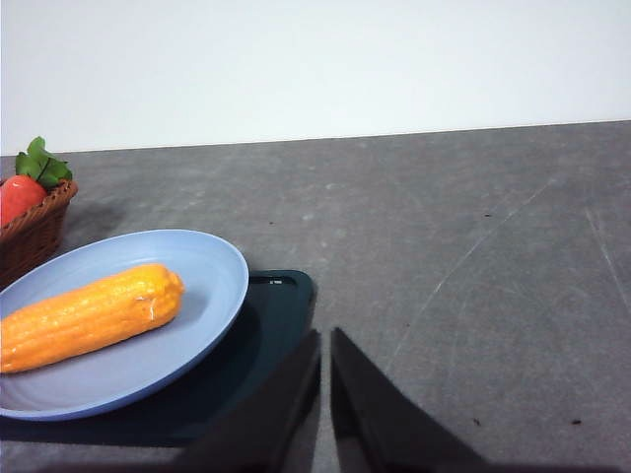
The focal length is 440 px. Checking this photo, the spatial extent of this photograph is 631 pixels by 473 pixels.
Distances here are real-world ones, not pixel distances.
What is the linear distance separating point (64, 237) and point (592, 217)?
54.3 cm

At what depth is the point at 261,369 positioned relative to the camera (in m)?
0.291

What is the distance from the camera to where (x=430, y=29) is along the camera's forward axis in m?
0.614

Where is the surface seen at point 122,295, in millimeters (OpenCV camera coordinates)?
(-134, 40, 298)

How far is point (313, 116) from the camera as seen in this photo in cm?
69.2

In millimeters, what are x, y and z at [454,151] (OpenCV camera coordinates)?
(179, -115, 609)

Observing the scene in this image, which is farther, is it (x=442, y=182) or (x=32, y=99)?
(x=32, y=99)

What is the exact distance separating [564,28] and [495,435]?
573 mm

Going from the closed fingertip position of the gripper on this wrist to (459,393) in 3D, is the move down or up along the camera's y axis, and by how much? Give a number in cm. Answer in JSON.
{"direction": "down", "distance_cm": 6.4}

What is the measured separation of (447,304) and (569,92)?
1.542 ft

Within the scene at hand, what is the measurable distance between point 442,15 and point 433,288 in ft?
1.410

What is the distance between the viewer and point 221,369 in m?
0.295

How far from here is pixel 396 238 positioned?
1.386ft

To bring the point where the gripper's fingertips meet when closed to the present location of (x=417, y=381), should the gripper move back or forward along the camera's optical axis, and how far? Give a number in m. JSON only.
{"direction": "forward", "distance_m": 0.150}

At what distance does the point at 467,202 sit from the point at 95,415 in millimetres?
384

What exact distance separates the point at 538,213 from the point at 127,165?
0.577m

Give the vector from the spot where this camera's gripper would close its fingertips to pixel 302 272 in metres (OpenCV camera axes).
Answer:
(-0.019, 0.002, 0.251)

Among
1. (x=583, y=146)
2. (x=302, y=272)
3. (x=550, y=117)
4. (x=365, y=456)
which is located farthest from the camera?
(x=550, y=117)

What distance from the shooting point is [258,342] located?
12.33 inches

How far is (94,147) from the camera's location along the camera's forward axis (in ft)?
2.492

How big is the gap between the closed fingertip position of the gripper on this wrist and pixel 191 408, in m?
0.182

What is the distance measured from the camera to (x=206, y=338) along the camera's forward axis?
31.0cm

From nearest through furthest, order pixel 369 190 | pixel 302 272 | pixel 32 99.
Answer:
1. pixel 302 272
2. pixel 369 190
3. pixel 32 99

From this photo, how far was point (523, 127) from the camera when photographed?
67.0 cm

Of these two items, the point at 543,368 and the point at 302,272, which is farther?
the point at 302,272

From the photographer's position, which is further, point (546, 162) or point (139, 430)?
point (546, 162)

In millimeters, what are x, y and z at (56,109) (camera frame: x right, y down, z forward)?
(-438, -206, 734)
